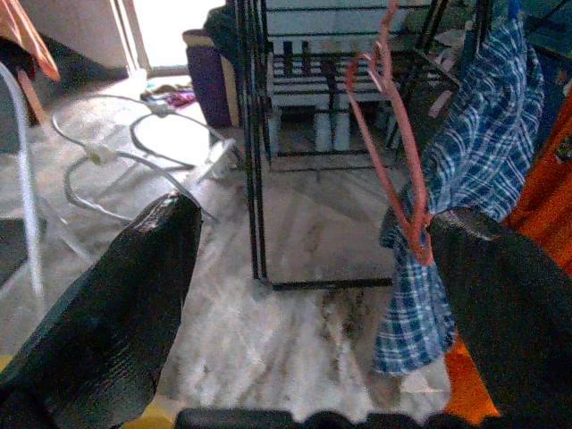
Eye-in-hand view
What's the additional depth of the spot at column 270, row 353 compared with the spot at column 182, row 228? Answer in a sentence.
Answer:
The depth offset of the spot at column 270, row 353 relative to the spot at column 182, row 228 is 0.766m.
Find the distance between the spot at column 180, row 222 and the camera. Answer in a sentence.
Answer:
Seen from the camera, the spot at column 180, row 222 lies at a depth of 0.085m.
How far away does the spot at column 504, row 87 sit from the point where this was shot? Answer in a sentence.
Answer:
From the viewpoint of this photo, the spot at column 504, row 87 is 0.328m away.
